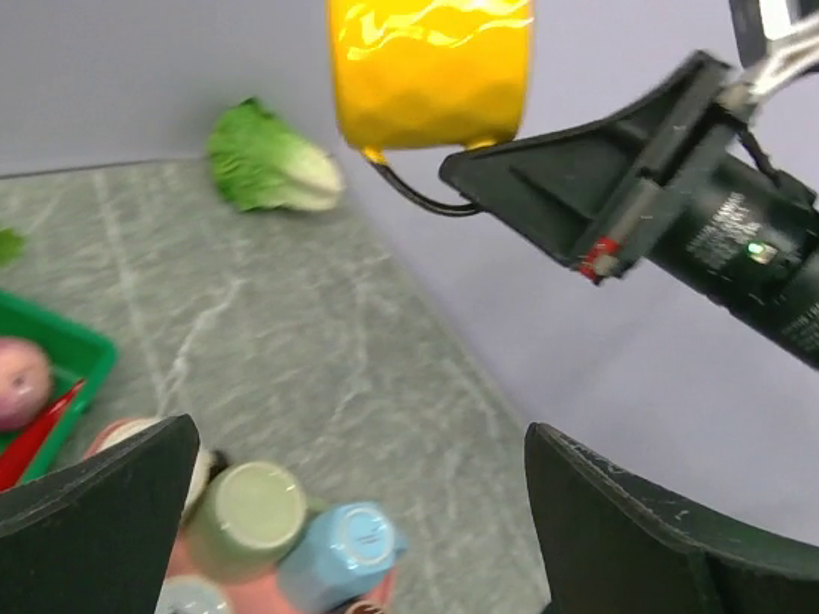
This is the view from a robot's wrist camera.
Q1. Someone ordered these by distance from the lens, farthest first: the mug, then the lettuce. Is that wrong or correct?
A1. Wrong.

Q2. In the camera's view, which way would the mug need to slide to line up with the lettuce: right or left?
A2. Left.

Q3. Which direction, left or right, should a viewer glance to move from the lettuce over to the mug in this picture?
A3. Right.

Q4. Does the lettuce fail to be farther from the camera than the mug?
A4. No.

